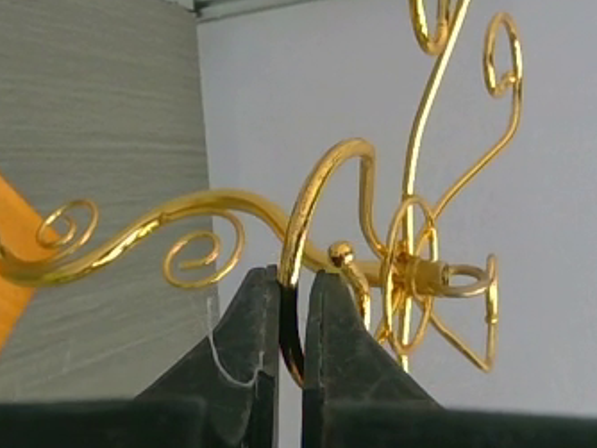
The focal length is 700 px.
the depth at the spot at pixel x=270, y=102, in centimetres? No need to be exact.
around 79 cm

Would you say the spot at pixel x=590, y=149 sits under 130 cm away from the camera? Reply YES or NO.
YES

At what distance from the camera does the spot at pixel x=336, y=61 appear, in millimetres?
around 755 mm

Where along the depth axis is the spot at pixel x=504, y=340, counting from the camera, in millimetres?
around 712 mm

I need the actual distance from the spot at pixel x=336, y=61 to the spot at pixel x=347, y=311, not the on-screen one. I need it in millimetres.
around 668 mm

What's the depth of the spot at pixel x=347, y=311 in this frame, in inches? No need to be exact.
around 5 in

